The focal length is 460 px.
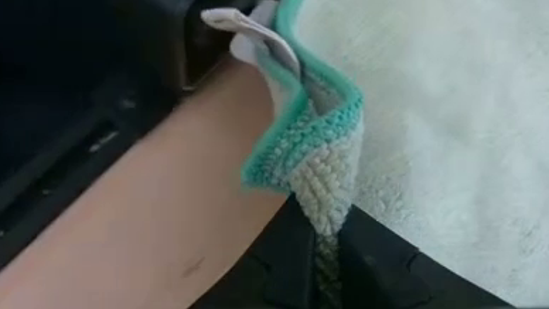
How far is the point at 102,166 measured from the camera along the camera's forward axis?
0.490 feet

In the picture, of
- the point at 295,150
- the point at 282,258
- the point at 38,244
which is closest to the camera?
the point at 282,258

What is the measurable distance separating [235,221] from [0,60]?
0.326ft

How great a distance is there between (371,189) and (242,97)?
0.188ft

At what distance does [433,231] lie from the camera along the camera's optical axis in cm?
16.0

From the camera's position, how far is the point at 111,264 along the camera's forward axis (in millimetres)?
140

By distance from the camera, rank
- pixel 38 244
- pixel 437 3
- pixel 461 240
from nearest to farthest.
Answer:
pixel 38 244, pixel 461 240, pixel 437 3

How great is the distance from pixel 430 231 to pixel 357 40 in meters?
0.079

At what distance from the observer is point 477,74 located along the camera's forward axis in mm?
190

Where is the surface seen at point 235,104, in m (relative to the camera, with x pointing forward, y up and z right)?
(0.169, 0.019, -0.014)

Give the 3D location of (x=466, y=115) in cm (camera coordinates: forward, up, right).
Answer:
(18.0, 1.5, 7.6)

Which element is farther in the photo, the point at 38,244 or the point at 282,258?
the point at 38,244

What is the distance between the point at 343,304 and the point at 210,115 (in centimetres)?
9.5

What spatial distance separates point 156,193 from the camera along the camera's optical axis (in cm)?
15.1

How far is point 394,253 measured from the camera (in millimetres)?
75

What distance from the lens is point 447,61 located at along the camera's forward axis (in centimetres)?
18.8

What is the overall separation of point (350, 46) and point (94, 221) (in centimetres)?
11.3

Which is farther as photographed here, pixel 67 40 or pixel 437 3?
pixel 437 3

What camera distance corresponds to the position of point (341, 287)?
0.292 ft

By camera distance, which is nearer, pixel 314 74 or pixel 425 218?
pixel 314 74

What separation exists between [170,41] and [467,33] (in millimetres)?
134

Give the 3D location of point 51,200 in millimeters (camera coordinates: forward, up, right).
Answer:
(143, -14, -68)

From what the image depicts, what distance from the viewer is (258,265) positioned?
7.0 cm
